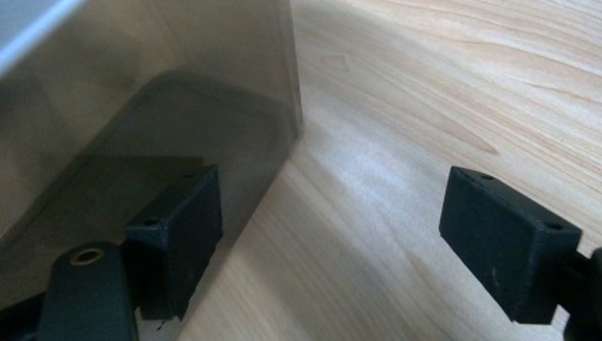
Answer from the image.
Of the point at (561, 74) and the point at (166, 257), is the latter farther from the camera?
no
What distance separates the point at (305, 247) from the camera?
Approximately 14.1 cm.
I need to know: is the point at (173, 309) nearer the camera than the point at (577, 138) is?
yes
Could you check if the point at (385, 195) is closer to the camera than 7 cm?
no
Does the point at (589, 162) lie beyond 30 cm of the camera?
no
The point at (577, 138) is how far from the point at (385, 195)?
About 9.2 cm.
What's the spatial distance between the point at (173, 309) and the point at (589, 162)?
17.4 cm or so.
